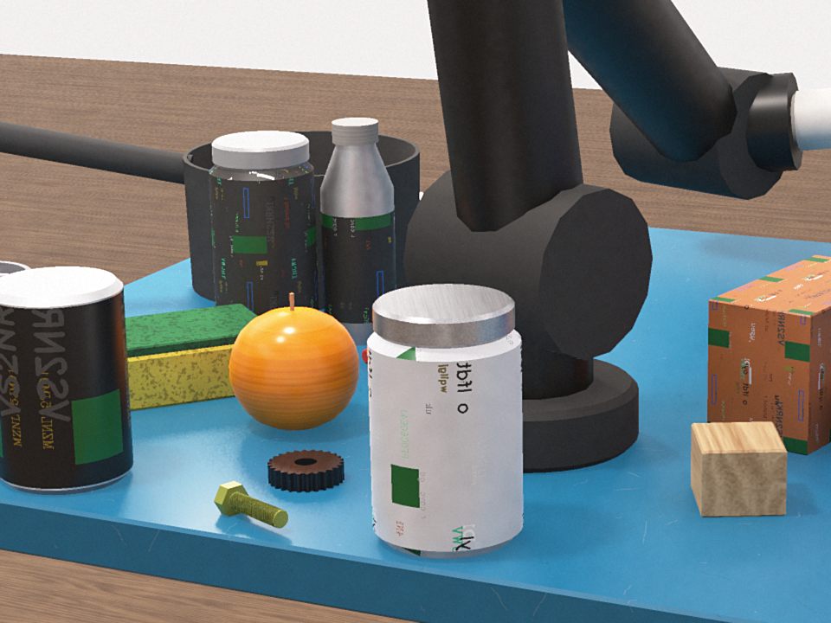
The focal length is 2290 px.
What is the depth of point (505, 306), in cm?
111.6
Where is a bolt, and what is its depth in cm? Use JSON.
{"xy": [241, 503], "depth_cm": 118.5}
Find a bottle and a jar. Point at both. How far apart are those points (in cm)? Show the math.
Bottle: at (357, 228), depth ≈ 148.0 cm
Jar: at (263, 221), depth ≈ 145.6 cm
Offset across the image ≈ 5.9 cm
Depth offset = 148.0 − 145.6 = 2.4 cm
Distance = √(offset across the image² + depth offset²) = √(5.9² + 2.4²) = 6.4 cm
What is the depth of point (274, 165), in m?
1.451
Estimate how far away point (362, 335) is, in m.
1.499
